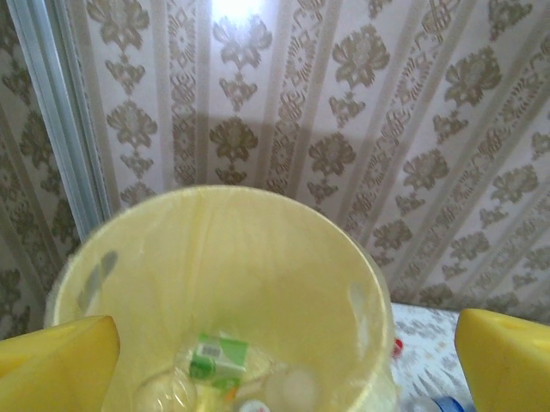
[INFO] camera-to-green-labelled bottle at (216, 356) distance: 18.2 in
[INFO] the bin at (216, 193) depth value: 14.8 in
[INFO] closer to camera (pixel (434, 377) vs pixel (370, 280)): pixel (370, 280)
